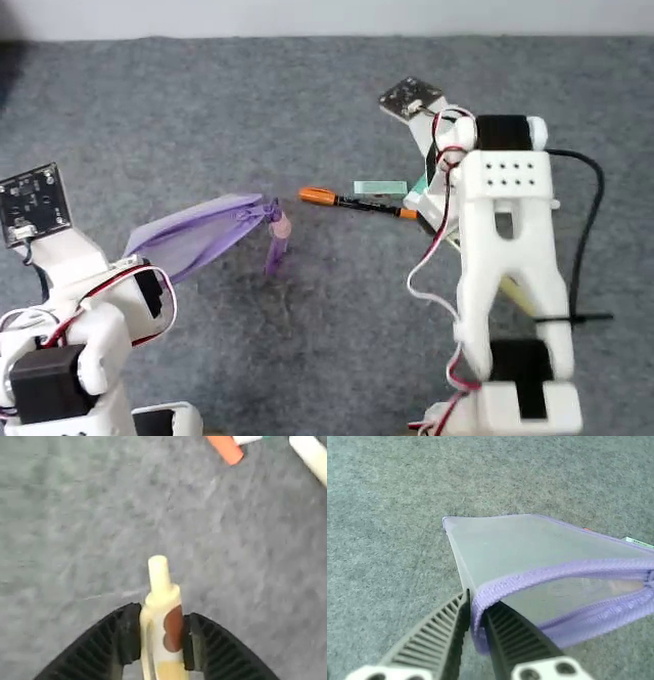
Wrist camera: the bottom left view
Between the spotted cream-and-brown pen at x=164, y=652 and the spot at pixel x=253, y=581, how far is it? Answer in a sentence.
The segment joining the spot at pixel x=253, y=581 and the spotted cream-and-brown pen at x=164, y=652 has a length of 122 millimetres.
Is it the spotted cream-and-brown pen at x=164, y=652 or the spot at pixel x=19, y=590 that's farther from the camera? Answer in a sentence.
Between the spotted cream-and-brown pen at x=164, y=652 and the spot at pixel x=19, y=590, the greater distance from the camera belongs to the spot at pixel x=19, y=590.
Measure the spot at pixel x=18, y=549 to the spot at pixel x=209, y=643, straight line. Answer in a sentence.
Going straight from the spot at pixel x=18, y=549 to the spot at pixel x=209, y=643 covers 149 millimetres.
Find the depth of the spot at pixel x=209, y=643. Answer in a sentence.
In this image, the depth of the spot at pixel x=209, y=643 is roughly 116 millimetres.
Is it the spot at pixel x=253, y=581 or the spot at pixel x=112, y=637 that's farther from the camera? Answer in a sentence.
In this photo, of the spot at pixel x=253, y=581 and the spot at pixel x=112, y=637, the more distant one is the spot at pixel x=253, y=581.
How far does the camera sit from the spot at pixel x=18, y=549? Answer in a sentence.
In camera coordinates, the spot at pixel x=18, y=549 has a depth of 224 millimetres.
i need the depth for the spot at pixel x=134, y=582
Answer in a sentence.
The distance from the camera to the spot at pixel x=134, y=582 is 232 millimetres.
